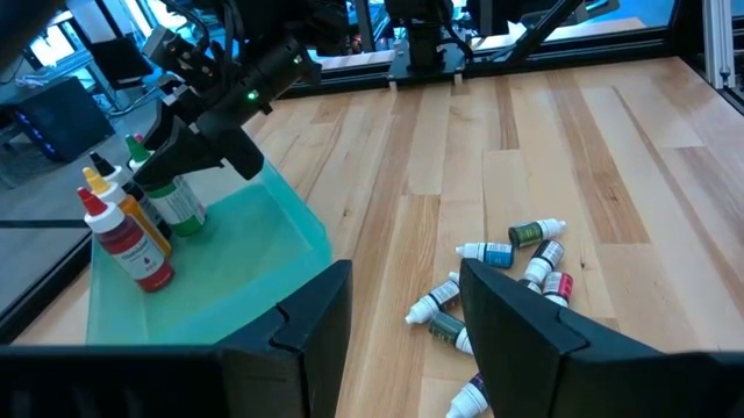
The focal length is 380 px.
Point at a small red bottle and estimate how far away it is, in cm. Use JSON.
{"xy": [120, 233], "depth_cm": 33.4}
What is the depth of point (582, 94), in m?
0.506
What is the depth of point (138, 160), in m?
0.362
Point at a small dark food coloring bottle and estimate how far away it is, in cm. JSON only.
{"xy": [448, 330], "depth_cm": 26.7}
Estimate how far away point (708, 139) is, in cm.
38.9
